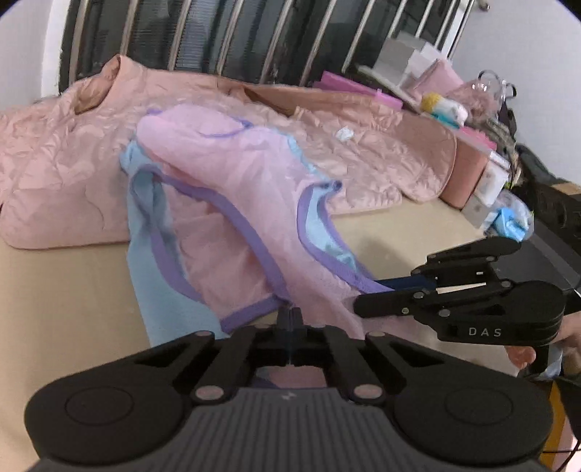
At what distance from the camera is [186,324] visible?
0.14m

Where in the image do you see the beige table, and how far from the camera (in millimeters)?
(65, 298), 134 millimeters

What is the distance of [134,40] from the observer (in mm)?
443

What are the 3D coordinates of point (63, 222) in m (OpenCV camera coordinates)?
(-0.190, -0.021, 0.168)

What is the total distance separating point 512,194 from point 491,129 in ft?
0.77

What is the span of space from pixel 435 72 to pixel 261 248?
740 millimetres

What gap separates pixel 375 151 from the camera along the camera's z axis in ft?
1.82

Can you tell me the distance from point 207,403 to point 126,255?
0.15 meters

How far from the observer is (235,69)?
2.105 ft

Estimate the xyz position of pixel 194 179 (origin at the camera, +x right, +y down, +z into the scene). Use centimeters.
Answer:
(-9.1, -6.5, 24.0)

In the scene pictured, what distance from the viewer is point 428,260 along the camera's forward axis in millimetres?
201

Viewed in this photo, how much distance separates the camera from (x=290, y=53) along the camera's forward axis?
695mm

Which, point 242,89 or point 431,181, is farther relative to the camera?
point 242,89

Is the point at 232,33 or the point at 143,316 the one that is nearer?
the point at 143,316

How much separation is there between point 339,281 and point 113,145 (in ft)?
1.01

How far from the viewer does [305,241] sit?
0.750 ft

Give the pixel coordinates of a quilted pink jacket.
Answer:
(55, 145)

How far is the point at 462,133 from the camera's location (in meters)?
0.45
